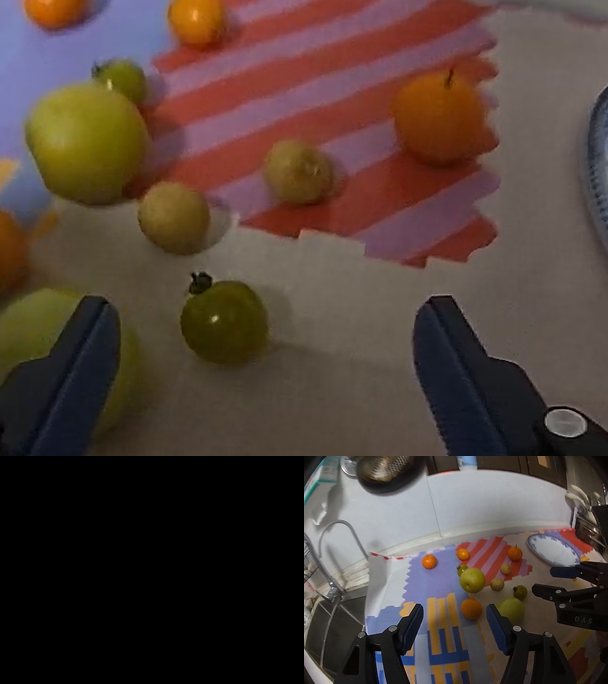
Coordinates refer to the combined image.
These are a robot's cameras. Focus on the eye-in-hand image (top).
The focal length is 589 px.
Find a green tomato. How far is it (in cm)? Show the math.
Location: (223, 319)
Opposite edges: (181, 311), (269, 335)
Span in pixels = sqrt((269 - 181)^2 + (335 - 311)^2) = 91 px
Physical span: about 2.9 cm
Depth = focal length * physical span / span in pixels = 589 * 2.9 / 91 = 18.8 cm
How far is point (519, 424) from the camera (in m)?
0.074
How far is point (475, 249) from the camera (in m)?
0.218
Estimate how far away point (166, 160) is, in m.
0.256
